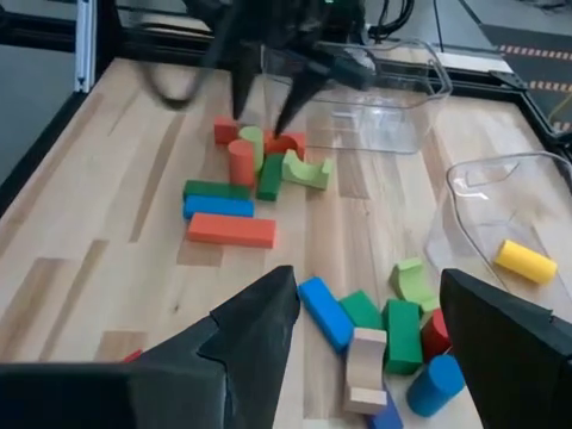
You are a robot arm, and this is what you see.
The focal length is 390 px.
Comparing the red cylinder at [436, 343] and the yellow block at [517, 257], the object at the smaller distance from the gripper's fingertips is the red cylinder.
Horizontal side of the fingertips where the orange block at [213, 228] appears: left
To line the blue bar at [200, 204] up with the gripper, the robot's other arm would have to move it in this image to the right.
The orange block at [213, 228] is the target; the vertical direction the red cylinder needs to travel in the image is up.
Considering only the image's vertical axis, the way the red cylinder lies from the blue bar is down.
